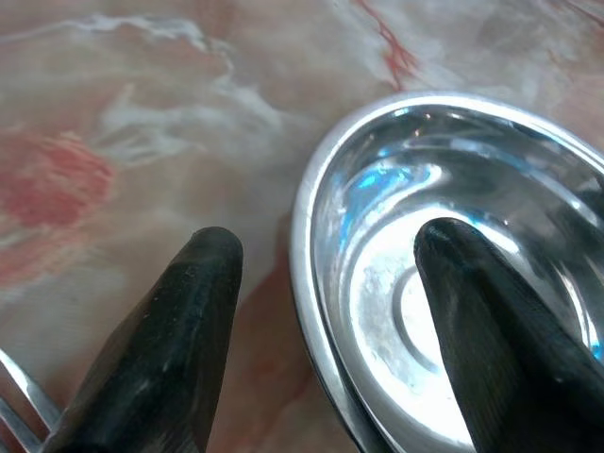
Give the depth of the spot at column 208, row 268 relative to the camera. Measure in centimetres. 7.6
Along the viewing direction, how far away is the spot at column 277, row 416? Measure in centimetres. 11.9
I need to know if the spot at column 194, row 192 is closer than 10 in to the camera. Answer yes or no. yes
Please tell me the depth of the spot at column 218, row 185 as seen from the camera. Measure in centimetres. 15.8
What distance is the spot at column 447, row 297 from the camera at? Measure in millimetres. 87
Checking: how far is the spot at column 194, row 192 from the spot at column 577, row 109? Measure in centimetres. 26.2
